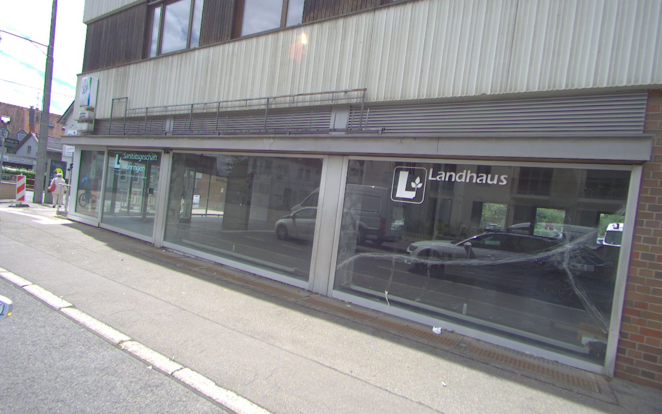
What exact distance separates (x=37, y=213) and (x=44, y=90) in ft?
37.0

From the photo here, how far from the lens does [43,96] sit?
758 inches

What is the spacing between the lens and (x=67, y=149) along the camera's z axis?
4194 cm

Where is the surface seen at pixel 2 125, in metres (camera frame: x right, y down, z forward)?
(-58.05, -15.30, 59.87)

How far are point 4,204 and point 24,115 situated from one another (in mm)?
65358

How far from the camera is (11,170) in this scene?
3379 cm

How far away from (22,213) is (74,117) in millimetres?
38222

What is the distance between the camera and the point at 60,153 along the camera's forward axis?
42.5 meters

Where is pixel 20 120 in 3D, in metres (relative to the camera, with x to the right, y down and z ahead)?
(-57.33, -16.91, 62.46)

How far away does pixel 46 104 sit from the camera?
19316mm

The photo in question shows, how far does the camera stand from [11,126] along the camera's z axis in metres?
60.6

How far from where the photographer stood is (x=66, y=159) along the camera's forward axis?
4205 cm

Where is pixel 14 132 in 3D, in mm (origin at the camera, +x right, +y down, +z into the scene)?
(-56346, -14244, 60365)

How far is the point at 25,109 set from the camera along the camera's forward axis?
64410 mm

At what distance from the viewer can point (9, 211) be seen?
12327 mm
